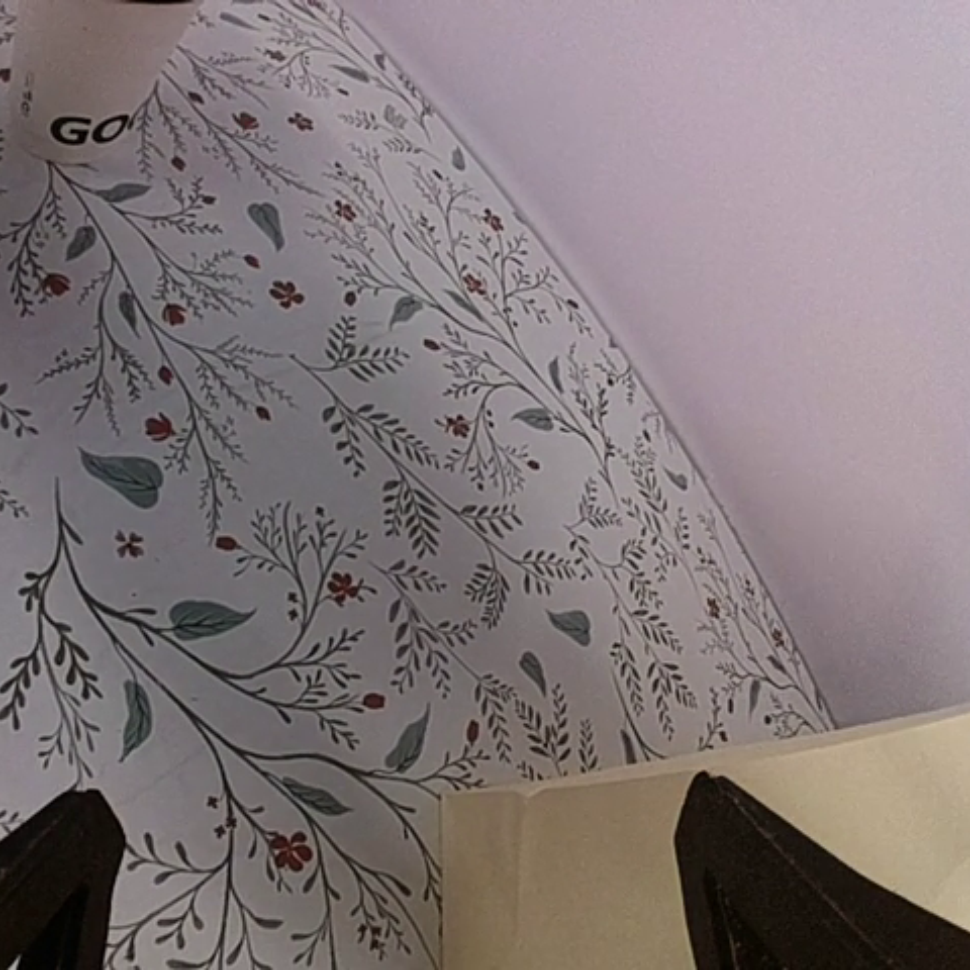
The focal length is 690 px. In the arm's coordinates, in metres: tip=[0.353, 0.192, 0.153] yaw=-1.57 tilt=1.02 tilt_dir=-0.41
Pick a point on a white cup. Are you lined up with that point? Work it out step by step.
White cup: at (87, 55)
Spot straight below the gripper: (160, 805)
Offset right in the picture ≈ -0.089 m
Offset up in the picture ≈ 0.258 m
Picture right, in the arm's axes = (cos(yaw), sin(yaw)) = (cos(-1.57), sin(-1.57)) = (0.001, -1.000)
Picture up, in the arm's axes = (-sin(yaw), cos(yaw)) = (1.000, 0.001)
Move = offset right × picture right + offset up × picture up = -0.089 × (0.001, -1.000) + 0.258 × (1.000, 0.001) = (0.258, 0.089) m
Target = tip + move = (0.353, 0.192) + (0.258, 0.089) = (0.611, 0.281) m
Distance to move = √(0.258² + 0.089²) = 0.273 m
Lined up (within 0.02 m)? 0.273 ≥ 0.02, so no
